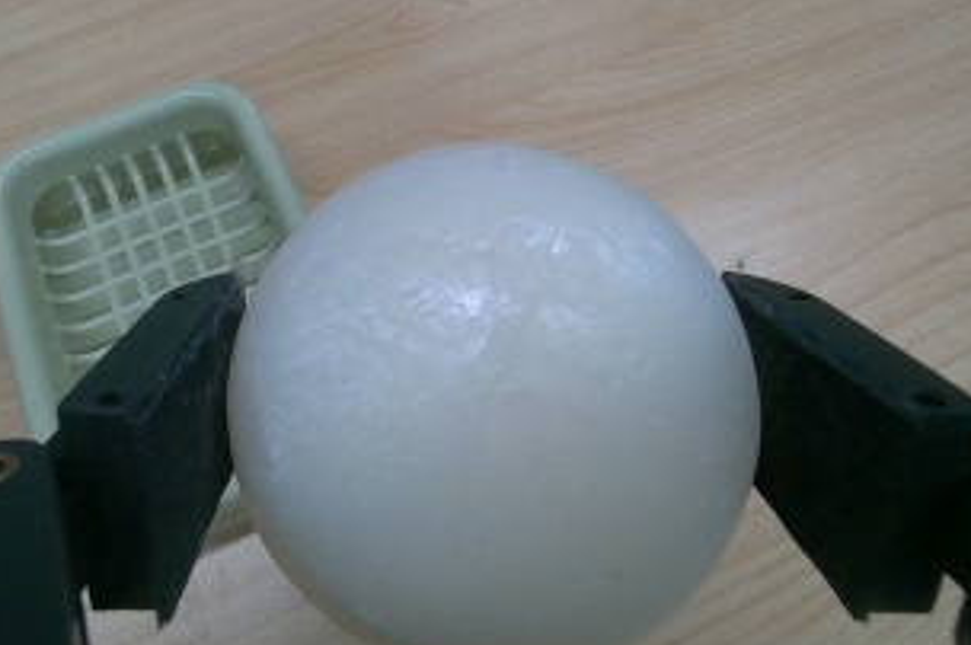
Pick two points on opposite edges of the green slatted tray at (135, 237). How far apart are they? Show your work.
True size ~ 8.9 cm
Edges: (1, 317), (261, 120)
Apparent size = sqrt((261 - 1)**2 + (317 - 120)**2) = 326 px
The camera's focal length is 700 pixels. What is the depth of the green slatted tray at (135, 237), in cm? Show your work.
Distance = focal length * true size / apparent size = 700 * 8.9 / 326 = 19.1 cm
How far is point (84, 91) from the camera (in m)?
0.248
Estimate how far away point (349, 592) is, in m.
0.073
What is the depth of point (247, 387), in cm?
8.1
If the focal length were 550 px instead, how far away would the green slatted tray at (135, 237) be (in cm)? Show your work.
Distance = focal length * true size / apparent size = 550 * 8.9 / 326 = 15.0 cm
